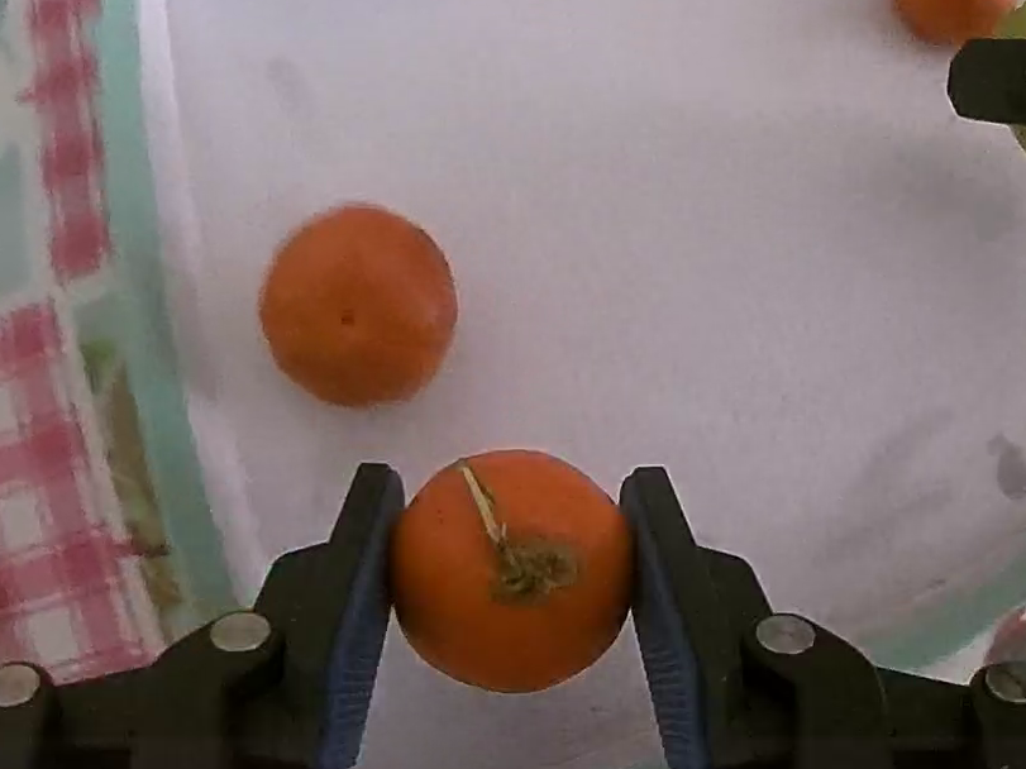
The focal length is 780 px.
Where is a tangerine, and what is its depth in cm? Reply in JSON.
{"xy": [358, 301], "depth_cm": 13.0}
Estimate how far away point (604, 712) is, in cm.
13.3
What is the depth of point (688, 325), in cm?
16.2
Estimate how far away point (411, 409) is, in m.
0.15
